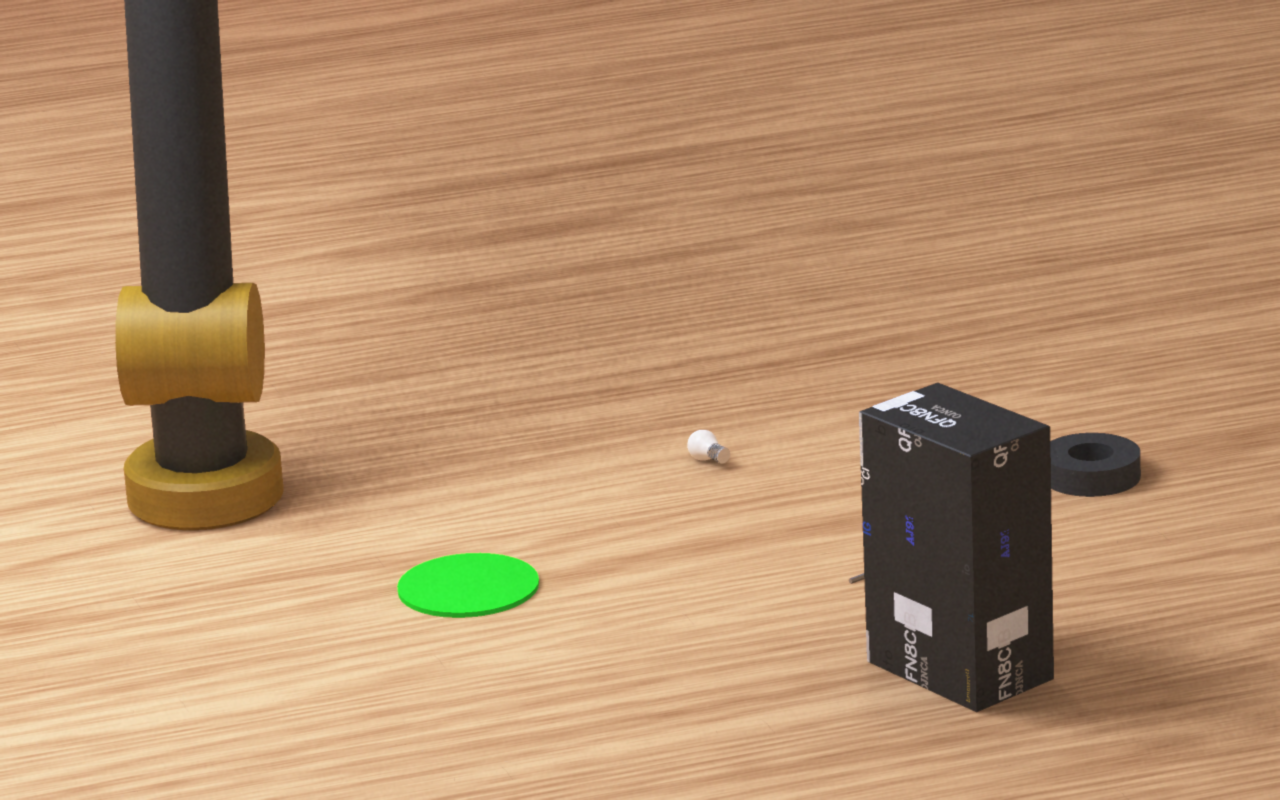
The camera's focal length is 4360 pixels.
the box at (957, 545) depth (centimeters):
268
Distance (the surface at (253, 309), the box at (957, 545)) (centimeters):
60
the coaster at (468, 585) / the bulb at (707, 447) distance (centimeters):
25
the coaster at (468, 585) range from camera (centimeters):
291
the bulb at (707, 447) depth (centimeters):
308
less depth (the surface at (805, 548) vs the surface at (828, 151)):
surface at (805, 548)
